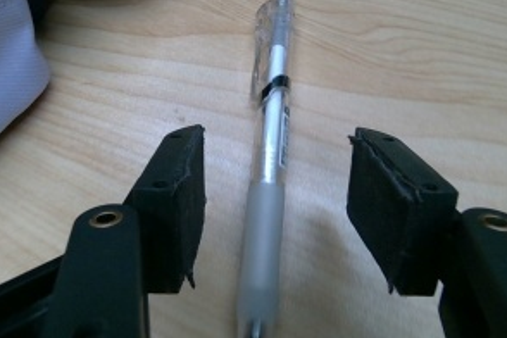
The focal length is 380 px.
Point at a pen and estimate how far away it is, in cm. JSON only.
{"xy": [257, 309], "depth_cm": 10.1}
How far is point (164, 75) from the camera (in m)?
0.149
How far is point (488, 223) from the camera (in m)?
0.067
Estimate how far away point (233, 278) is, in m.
0.112
